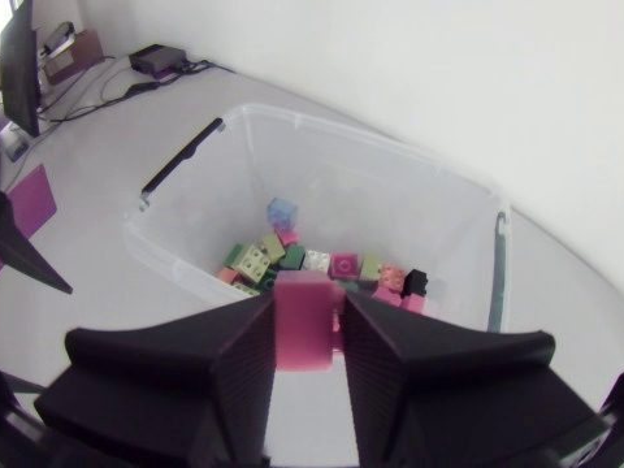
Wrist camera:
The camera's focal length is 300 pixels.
Prompt: Need depth of the surface at (254, 135) from the camera. Reply in plain English.
Response: Seen from the camera, the surface at (254, 135) lies at a depth of 29.7 centimetres.

Prompt: need distance the surface at (137, 95) to the container at (469, 207)
Reply in plain English.
Response: Measured point to point, the surface at (137, 95) and the container at (469, 207) are 84.0 centimetres apart.

Prompt: between the surface at (564, 241) and the surface at (187, 237) which is further from camera
Reply in plain English.
Response: For the surface at (564, 241) versus the surface at (187, 237), the deeper object is the surface at (564, 241).

Prompt: What is the distance between the camera and the container at (469, 207)? Reply in plain English.
Response: The range from the camera to the container at (469, 207) is 25.4 centimetres.

